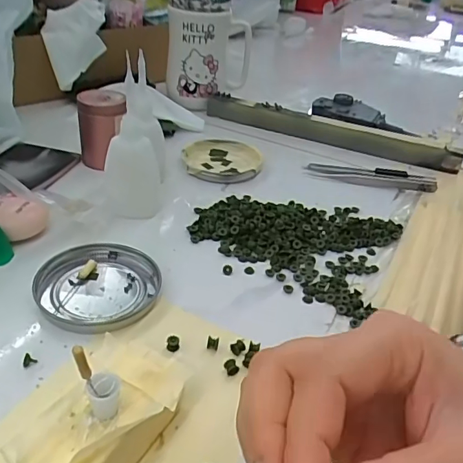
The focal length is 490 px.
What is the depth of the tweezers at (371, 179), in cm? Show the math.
Edge pixels: (305, 168), (436, 183)
Actual span parallel to the image plane ~ 13.4 cm
Span in pixels = sqrt((436 - 305)**2 + (183 - 168)**2) = 132 px
Depth = focal length * actual span / span in pixels = 490 * 13.4 / 132 = 49.7 cm
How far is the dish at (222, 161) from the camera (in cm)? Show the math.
Edge pixels: (182, 158), (262, 162)
Actual span parallel to the image plane ~ 8.2 cm
Span in pixels = sqrt((262 - 182)**2 + (162 - 158)**2) = 80 px
Depth = focal length * actual span / span in pixels = 490 * 8.2 / 80 = 50.2 cm
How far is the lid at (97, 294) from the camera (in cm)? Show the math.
Edge pixels: (32, 287), (161, 287)
Actual span parallel to the image plane ~ 8.6 cm
Span in pixels = 161 - 32 = 129 px
Depth = focal length * actual span / span in pixels = 490 * 8.6 / 129 = 32.7 cm
